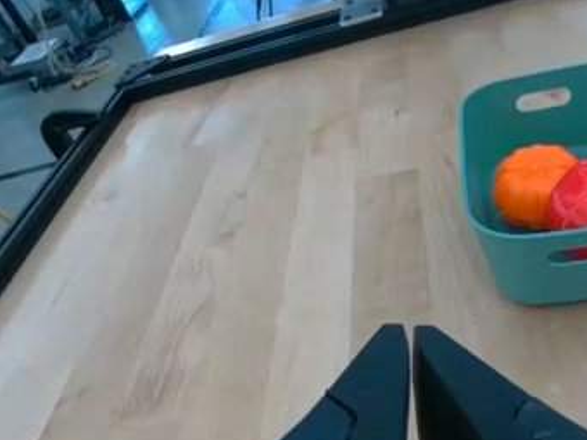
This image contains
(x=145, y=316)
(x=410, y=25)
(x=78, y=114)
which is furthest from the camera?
(x=78, y=114)

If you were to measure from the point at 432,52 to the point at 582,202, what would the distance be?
33.6 cm

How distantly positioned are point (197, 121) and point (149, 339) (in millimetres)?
298

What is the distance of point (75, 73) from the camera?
3.614m

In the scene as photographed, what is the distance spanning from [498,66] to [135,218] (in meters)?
0.337

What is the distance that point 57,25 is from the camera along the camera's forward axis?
3.894m

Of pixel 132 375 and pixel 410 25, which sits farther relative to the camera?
pixel 410 25

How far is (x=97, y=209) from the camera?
526 mm

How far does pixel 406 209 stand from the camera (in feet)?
1.221

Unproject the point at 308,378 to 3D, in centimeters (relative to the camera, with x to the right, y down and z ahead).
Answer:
(0.8, 8.4, 29.1)

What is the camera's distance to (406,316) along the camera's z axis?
0.299 meters

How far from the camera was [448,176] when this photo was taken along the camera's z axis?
384 millimetres

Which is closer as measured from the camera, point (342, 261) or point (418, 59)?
point (342, 261)

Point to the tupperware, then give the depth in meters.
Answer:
(575, 252), 0.240 meters

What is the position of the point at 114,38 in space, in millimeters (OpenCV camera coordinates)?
(-1142, -1170, 3876)

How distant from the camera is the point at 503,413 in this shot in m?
0.066

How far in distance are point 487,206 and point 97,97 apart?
10.357ft

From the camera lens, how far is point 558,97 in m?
0.336
